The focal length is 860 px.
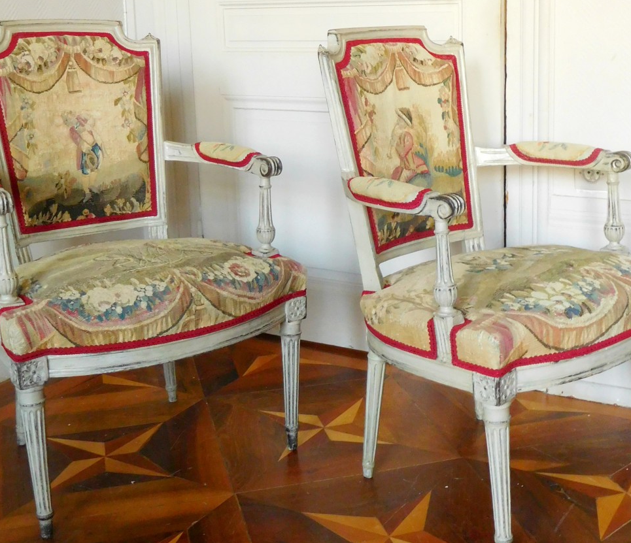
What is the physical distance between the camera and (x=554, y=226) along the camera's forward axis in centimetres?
215

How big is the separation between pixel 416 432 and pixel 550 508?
42cm

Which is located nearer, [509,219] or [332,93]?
[332,93]

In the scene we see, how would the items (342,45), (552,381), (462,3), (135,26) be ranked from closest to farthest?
1. (552,381)
2. (342,45)
3. (462,3)
4. (135,26)

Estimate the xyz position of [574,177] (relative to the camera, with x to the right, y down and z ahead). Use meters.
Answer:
(0.64, -0.23, 2.10)

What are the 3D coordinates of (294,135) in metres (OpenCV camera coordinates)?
(-0.06, -0.39, 2.49)

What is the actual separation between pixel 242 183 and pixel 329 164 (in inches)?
12.3

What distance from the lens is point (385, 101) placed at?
1.79 metres

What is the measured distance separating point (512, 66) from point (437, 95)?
1.12 ft

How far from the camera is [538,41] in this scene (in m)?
2.06

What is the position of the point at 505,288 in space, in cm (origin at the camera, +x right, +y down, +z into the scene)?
(34, 3, 154)

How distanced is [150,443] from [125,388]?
35 centimetres

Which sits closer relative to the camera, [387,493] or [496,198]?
[387,493]

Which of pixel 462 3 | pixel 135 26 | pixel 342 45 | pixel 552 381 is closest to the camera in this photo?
pixel 552 381

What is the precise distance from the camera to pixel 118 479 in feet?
6.17

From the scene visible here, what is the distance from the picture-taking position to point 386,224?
174 centimetres

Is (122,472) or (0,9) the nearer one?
(122,472)

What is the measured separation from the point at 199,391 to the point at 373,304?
85cm

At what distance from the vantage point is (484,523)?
1.67m

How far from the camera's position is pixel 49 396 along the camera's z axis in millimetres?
2322

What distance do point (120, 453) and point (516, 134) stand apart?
1.24 metres

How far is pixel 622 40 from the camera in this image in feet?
6.44

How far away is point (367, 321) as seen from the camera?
5.53 ft
